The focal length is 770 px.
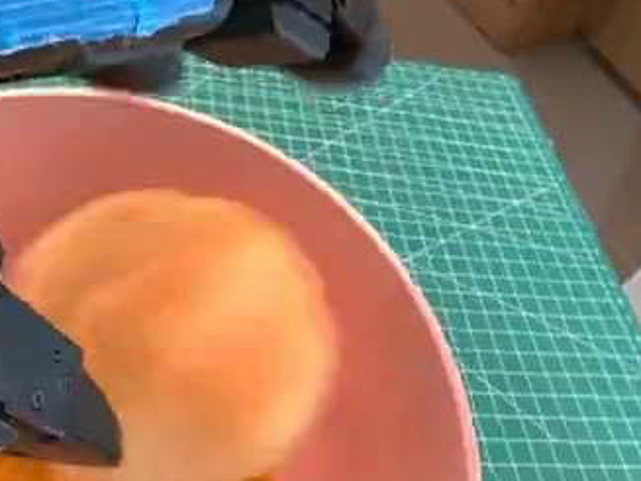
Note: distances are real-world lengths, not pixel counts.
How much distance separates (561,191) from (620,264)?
1.110m

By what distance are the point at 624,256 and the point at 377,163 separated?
47.41 inches

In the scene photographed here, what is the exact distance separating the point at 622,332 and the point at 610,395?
0.039 meters

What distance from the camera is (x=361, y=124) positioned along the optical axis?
418 mm

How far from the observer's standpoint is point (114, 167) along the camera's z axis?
0.243 meters

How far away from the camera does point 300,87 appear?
421 mm

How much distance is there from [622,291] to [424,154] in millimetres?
116

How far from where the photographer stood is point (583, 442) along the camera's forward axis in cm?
33.5

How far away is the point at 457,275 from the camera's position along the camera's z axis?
371 mm

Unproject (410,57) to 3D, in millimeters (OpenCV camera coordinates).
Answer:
(191, -391, 1653)

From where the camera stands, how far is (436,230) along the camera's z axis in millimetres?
385

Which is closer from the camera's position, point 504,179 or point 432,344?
point 432,344

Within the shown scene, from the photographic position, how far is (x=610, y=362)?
0.368m

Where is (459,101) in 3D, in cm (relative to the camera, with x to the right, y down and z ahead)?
(8.1, -8.2, 45.8)

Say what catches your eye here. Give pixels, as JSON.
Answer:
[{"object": "bread roll", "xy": [183, 338]}]

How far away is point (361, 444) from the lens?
0.229 m

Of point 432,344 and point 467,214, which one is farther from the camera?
point 467,214
